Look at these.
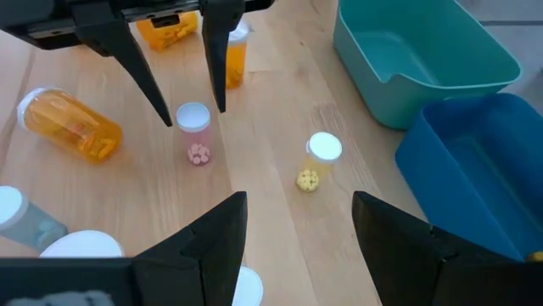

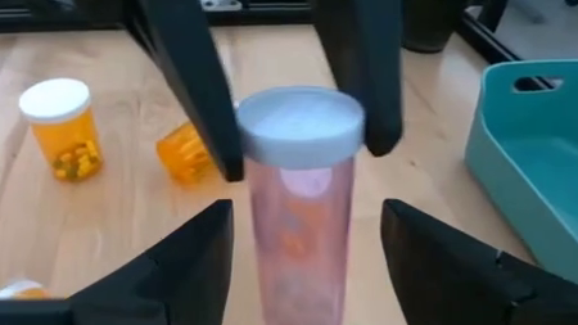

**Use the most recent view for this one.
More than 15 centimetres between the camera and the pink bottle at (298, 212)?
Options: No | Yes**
No

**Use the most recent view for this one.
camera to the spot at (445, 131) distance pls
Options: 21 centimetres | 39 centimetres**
39 centimetres

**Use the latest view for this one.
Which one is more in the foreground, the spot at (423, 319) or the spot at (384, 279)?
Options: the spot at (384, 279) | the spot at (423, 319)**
the spot at (423, 319)

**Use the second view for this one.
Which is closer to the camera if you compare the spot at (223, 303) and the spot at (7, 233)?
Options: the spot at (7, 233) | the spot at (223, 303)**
the spot at (223, 303)

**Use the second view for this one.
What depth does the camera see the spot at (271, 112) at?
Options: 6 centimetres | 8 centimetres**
8 centimetres

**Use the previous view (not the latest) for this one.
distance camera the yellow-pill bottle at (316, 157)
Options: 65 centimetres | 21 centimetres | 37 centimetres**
21 centimetres

